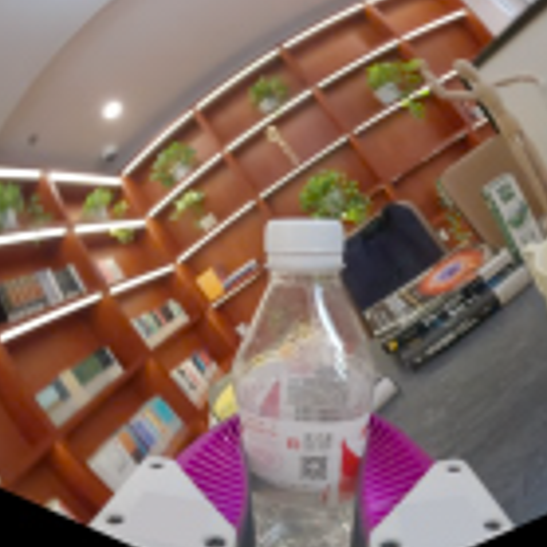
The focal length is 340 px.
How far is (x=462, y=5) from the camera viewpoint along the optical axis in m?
1.782

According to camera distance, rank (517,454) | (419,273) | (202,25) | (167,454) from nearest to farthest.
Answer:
(517,454)
(419,273)
(167,454)
(202,25)

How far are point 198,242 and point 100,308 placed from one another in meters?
0.990

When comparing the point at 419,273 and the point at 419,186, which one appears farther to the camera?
the point at 419,186

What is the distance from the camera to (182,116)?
93.42 inches

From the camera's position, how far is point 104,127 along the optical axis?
210.6 centimetres

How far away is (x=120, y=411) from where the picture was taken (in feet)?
5.301

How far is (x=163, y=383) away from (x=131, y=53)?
75.99 inches

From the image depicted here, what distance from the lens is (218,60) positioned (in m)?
2.174

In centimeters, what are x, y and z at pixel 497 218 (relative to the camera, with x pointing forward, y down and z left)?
(46.6, -9.1, -35.9)

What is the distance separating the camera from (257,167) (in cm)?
252.0

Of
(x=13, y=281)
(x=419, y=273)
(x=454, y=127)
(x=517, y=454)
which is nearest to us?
(x=517, y=454)

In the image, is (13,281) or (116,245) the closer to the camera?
(13,281)

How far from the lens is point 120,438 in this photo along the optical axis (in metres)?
1.364

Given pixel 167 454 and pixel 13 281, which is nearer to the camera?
pixel 13 281

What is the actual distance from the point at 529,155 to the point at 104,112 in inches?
93.46

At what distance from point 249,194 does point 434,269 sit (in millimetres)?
2141

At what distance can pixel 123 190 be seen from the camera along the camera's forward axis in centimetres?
265.2

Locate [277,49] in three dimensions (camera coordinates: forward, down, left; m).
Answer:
(2.163, -1.661, 0.008)

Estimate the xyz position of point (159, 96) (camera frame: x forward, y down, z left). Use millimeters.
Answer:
(2187, -1287, 863)

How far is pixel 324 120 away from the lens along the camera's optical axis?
2358mm

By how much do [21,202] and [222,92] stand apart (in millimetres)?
1653

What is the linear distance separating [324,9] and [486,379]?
9.409 feet
